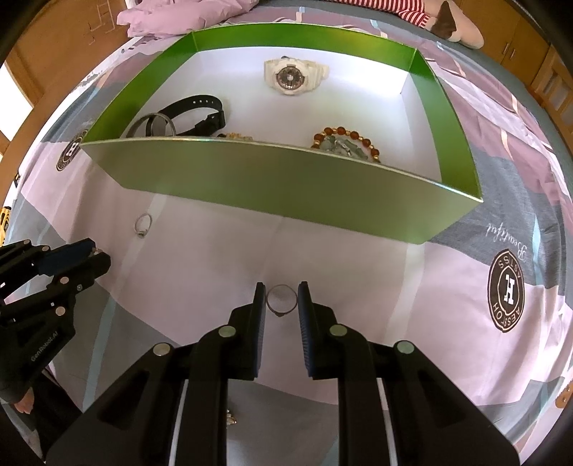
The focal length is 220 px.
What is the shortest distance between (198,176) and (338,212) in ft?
0.286

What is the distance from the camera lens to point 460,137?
95 mm

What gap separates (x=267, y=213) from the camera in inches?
6.08

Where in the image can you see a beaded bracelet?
[345,142]

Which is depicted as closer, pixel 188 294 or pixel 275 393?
pixel 275 393

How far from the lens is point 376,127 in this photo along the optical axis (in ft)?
0.598

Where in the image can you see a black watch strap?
(195, 112)

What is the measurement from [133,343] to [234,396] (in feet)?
0.281

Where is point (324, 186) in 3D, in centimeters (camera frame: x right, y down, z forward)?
(2.0, -2.3, 10.7)

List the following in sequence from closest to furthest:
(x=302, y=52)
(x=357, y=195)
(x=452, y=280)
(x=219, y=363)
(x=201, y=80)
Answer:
(x=219, y=363) < (x=357, y=195) < (x=452, y=280) < (x=302, y=52) < (x=201, y=80)

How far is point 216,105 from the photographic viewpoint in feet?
0.607

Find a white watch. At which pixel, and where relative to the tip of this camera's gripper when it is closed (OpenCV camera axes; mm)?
(291,76), offset (7, -193, 50)

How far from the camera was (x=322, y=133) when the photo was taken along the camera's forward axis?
16.8cm

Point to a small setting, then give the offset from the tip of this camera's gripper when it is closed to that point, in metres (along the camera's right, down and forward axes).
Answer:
[281,299], offset (-0.002, 0.005, 0.005)

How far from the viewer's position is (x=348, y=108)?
0.192 metres

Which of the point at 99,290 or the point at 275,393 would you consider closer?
the point at 275,393

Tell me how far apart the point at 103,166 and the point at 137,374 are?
0.170 meters

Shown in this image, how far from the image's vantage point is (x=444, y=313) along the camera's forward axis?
12.3 cm

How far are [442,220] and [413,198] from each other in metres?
0.030

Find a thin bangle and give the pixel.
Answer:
(152,125)

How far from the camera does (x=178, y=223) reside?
0.155m

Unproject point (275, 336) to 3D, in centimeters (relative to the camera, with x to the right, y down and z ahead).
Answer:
(-0.5, 6.3, 12.7)
